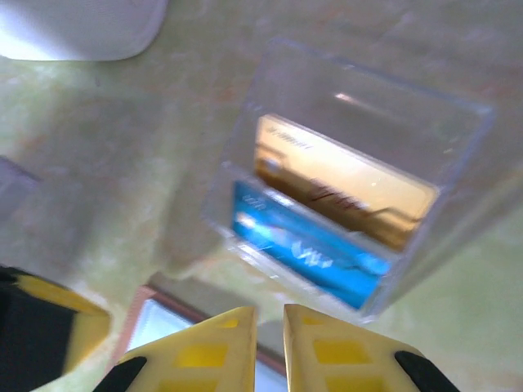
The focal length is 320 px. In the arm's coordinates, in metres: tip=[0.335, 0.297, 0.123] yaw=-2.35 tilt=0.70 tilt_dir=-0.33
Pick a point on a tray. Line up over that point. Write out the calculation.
Tray: at (359, 122)
Spot straight below the gripper: (324, 289)
Offset right in the picture ≈ 0.025 m
Offset up in the picture ≈ 0.099 m
Picture right, in the arm's axes = (cos(yaw), sin(yaw)) = (cos(-2.35), sin(-2.35)) = (-0.703, -0.711)
Picture up, in the arm's axes = (-sin(yaw), cos(yaw)) = (0.711, -0.703)
Move = offset right * picture right + offset up * picture up = 0.025 * (-0.703, -0.711) + 0.099 * (0.711, -0.703) = (0.053, -0.087) m
Goal = tip + move = (0.335, 0.297) + (0.053, -0.087) = (0.388, 0.210) m
Distance to move = sqrt(0.053^2 + (-0.087)^2) = 0.102 m
Lined up before the move (within 0.02 m)? 0.102 >= 0.02, so no
